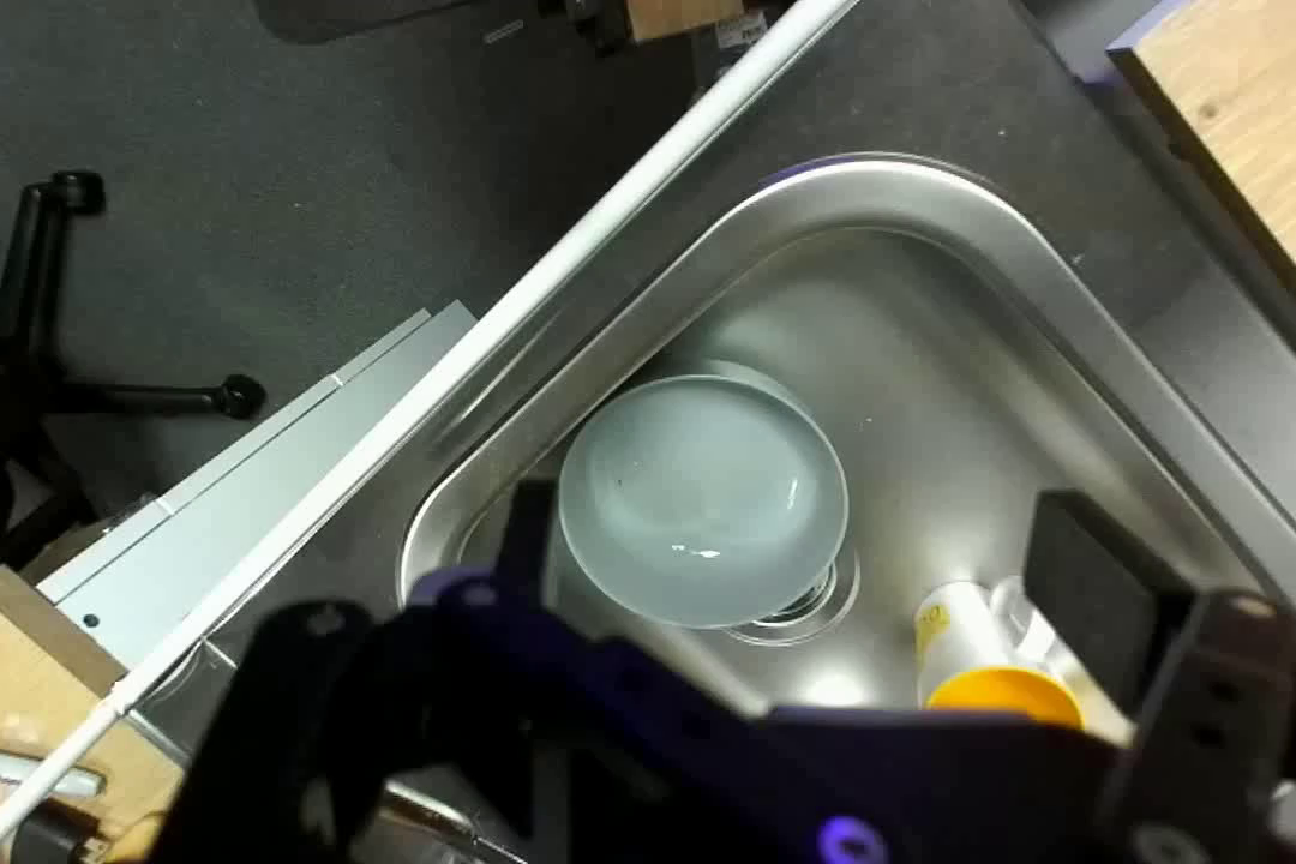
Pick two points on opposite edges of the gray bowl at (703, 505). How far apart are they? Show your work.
Actual span ≈ 16.8 cm
Edge pixels: (703, 375), (703, 630)
Apparent span = 630 − 375 = 255 px
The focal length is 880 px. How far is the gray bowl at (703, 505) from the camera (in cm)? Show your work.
Depth = focal length × actual span / apparent span = 880 × 16.8 / 255 = 58.0 cm
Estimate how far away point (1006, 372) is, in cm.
54.6
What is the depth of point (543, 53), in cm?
120.1
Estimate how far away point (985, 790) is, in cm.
8.5
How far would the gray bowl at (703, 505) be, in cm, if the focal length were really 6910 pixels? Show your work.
Depth = focal length × actual span / apparent span = 6910 × 16.8 / 255 = 455.2 cm
